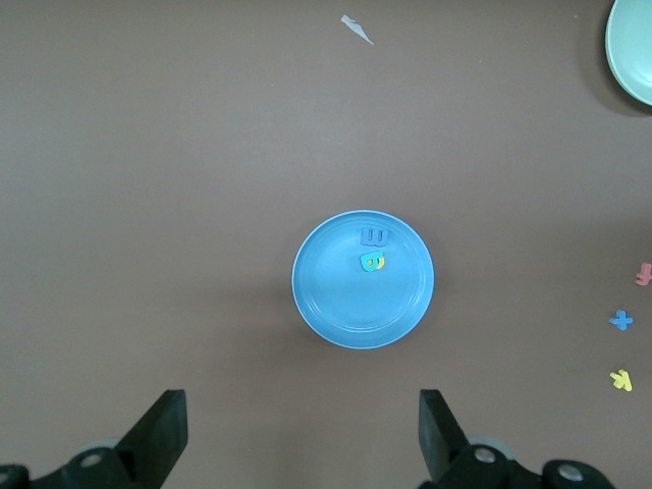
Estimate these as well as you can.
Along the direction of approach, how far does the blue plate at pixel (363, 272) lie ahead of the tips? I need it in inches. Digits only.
15.9
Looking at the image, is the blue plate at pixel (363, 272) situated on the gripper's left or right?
right
